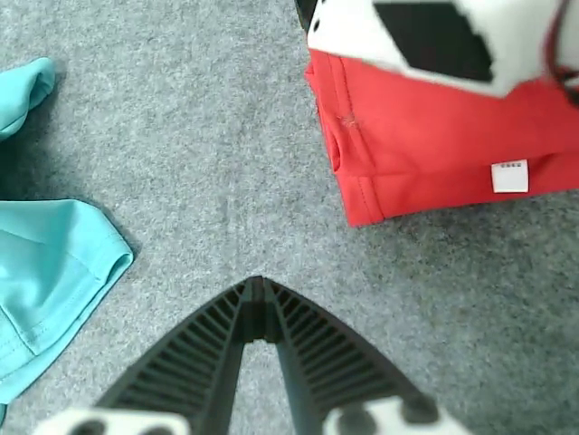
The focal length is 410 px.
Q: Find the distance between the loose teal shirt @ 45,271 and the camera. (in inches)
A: 10.2 in.
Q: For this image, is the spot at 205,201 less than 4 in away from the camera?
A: No.
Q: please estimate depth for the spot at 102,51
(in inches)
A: 11.6 in.
